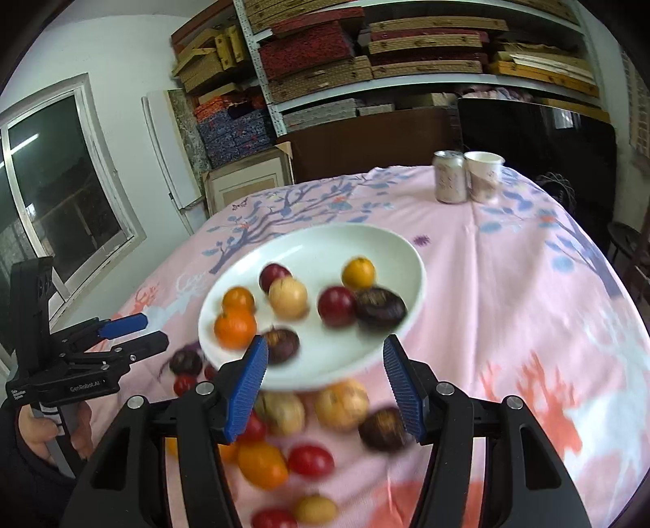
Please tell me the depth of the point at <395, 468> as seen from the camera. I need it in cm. I'd say 12.9 centimeters.
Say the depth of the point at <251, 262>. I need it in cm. Looks like 34.9 centimeters.
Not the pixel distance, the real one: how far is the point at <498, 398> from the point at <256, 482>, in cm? Looks like 18.8 centimeters.
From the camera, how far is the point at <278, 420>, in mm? About 151 millimeters.
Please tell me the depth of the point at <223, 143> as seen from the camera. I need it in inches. 54.2 inches from the camera.
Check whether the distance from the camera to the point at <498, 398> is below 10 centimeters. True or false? False.
